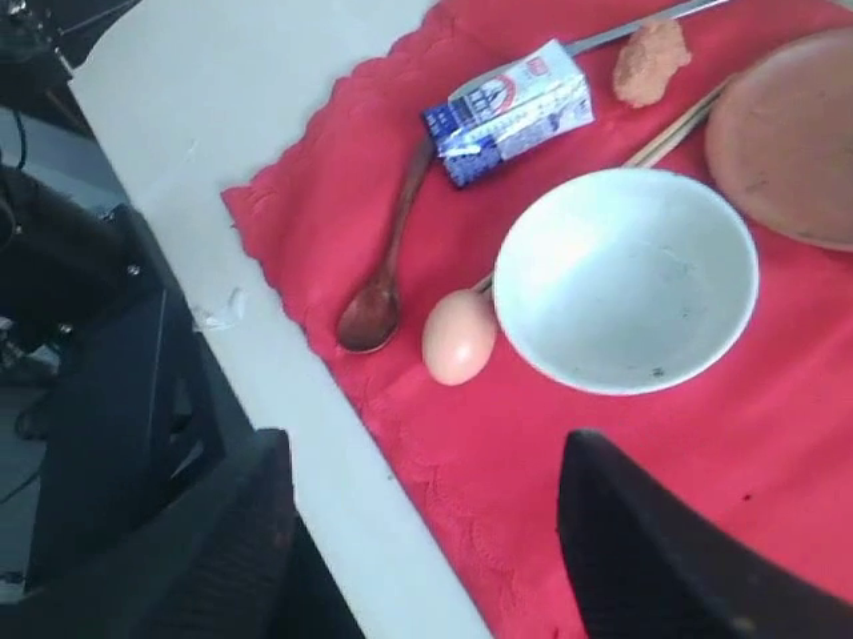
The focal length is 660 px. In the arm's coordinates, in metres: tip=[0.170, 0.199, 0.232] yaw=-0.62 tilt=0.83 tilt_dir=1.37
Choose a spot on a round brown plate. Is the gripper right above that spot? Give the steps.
Round brown plate: at (780, 127)
Going straight down, the gripper lands at: (618, 533)
Gap right in the picture ~ 0.110 m
Gap up in the picture ~ 0.224 m
Picture right, in the arm's axes = (cos(yaw), sin(yaw)) = (cos(-0.62), sin(-0.62)) = (0.814, -0.581)
Picture up, in the arm's axes = (-sin(yaw), cos(yaw)) = (0.581, 0.814)
Move = gap right * picture right + gap up * picture up = 0.110 * (0.814, -0.581) + 0.224 * (0.581, 0.814) = (0.220, 0.118) m
Goal = tip + move = (0.170, 0.199) + (0.220, 0.118) = (0.390, 0.317) m
Distance to move = sqrt(0.220**2 + 0.118**2) = 0.250 m
Lined up (within 0.02 m)? 0.250 >= 0.02, so no
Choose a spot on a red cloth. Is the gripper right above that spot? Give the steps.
Red cloth: at (751, 439)
Going straight down, the gripper lands at: (618, 533)
Gap right in the picture ~ 0.068 m
Gap up in the picture ~ 0.045 m
Picture right, in the arm's axes = (cos(yaw), sin(yaw)) = (cos(-0.62), sin(-0.62)) = (0.814, -0.581)
Picture up, in the arm's axes = (-sin(yaw), cos(yaw)) = (0.581, 0.814)
Move = gap right * picture right + gap up * picture up = 0.068 * (0.814, -0.581) + 0.045 * (0.581, 0.814) = (0.081, -0.003) m
Goal = tip + move = (0.170, 0.199) + (0.081, -0.003) = (0.251, 0.196) m
Distance to move = sqrt(0.081**2 + (-0.003)**2) = 0.081 m
Lined up (within 0.02 m)? 0.081 >= 0.02, so no
